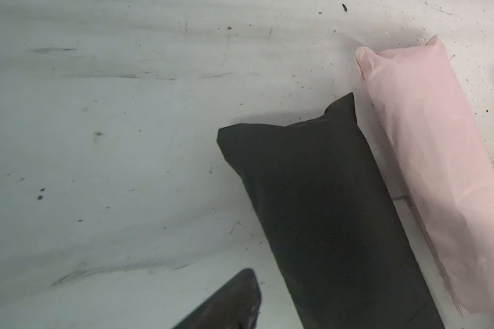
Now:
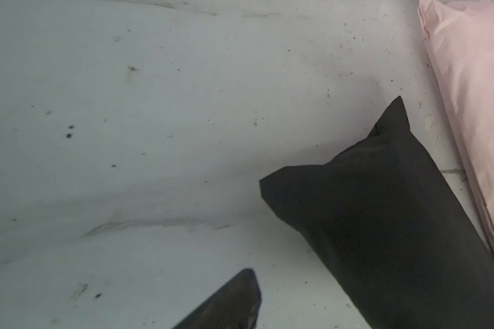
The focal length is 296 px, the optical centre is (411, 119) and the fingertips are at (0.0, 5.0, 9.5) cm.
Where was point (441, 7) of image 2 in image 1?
[373, 56]
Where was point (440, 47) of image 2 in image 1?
[374, 90]
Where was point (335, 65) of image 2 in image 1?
[285, 112]
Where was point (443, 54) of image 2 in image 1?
[377, 97]
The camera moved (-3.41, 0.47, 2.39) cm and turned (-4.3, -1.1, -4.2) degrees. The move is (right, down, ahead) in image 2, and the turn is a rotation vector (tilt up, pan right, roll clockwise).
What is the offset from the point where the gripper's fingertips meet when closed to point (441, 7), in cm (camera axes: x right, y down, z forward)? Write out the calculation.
In image 1: (373, 56)
Lens distortion: small
With the camera's turn undone = (373, 56) rotated by (4.3, 1.1, 4.2) degrees = (384, 30)
Parallax in x = 384 - 441 = -57 px
Pixels from centre = 384 - 411 = -27 px
Depth = (focal length · move right - pixels from centre · move ahead) / parallax = (296 · (-3.41) - (-27) · 2.39) / (-57) = (-1009.36 - (-64.53)) / (-57) = -944.83 / (-57) = 16.6 cm
Right of the camera ≈ 1.7 cm
Down from the camera ≈ -5.9 cm
From the fingertips = (right, down, depth) - fingertips = (1.7, -5.9, 16.6) - (0.0, 5.0, 9.5) = (1.7, -10.9, 7.1) cm
Is that point where the fingertips would close? no
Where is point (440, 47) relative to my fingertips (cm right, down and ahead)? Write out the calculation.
In image 1: (374, 90)
Lens distortion: small
With the camera's turn undone = (374, 90) rotated by (4.3, 1.1, 4.2) degrees = (382, 65)
Parallax in x = 382 - 440 = -58 px
Pixels from centre = 382 - 411 = -29 px
Depth = (focal length · move right - pixels from centre · move ahead) / parallax = (296 · (-3.41) - (-29) · 2.39) / (-58) = (-1009.36 - (-69.31)) / (-58) = -940.05 / (-58) = 16.2 cm
Right of the camera ≈ 1.6 cm
Down from the camera ≈ -3.7 cm
From the fingertips = (right, down, depth) - fingertips = (1.6, -3.7, 16.2) - (0.0, 5.0, 9.5) = (1.6, -8.7, 6.7) cm
Is that point where the fingertips would close? no
